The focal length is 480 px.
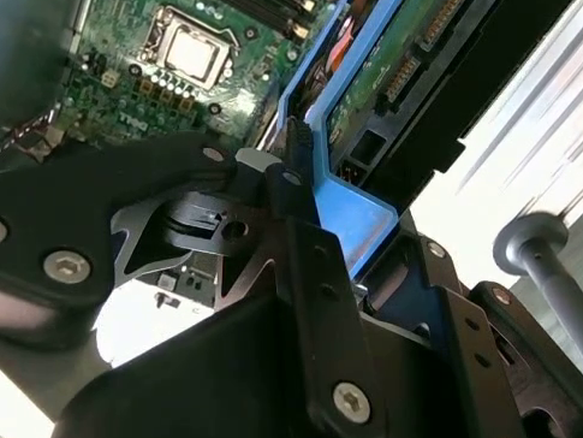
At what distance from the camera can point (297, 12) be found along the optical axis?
1.209ft

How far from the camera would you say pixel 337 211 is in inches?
5.19

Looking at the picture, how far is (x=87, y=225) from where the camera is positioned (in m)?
0.079

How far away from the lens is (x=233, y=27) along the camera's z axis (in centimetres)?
38.6

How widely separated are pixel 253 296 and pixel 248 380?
1.9 centimetres

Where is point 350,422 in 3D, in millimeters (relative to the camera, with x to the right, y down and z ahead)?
(8, 27, 64)

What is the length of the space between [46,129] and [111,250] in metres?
0.387

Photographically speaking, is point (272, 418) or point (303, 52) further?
point (303, 52)

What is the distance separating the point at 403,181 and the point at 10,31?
0.915ft

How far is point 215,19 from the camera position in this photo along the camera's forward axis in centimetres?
38.4

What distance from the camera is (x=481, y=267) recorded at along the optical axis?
54.0 cm

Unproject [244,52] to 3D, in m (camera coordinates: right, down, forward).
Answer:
(-0.039, -0.140, 0.396)

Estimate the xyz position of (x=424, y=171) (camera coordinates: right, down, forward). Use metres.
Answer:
(0.039, -0.014, 0.138)

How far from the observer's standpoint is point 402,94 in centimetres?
13.0

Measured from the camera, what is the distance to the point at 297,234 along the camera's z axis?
0.312 feet

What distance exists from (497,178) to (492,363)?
432mm

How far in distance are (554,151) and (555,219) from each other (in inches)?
3.22

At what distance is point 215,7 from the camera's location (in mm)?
378

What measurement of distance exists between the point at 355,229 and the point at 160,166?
5.8cm

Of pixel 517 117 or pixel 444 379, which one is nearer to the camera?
pixel 444 379

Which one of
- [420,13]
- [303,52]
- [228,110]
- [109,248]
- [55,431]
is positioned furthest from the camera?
[228,110]

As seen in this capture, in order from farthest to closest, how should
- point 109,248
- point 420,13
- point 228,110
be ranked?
point 228,110 → point 420,13 → point 109,248

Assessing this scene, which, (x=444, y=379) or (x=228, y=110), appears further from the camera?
(x=228, y=110)
